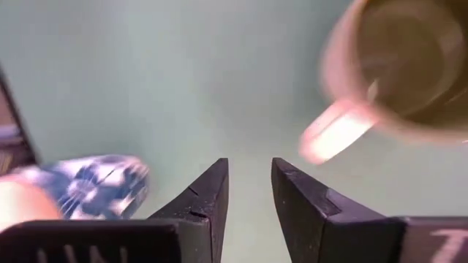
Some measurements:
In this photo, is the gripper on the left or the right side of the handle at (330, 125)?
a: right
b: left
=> b
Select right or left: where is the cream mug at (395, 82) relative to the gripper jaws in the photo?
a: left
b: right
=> b
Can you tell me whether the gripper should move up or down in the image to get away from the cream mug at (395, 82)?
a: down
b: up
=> a
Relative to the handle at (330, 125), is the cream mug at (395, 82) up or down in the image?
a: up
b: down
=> a
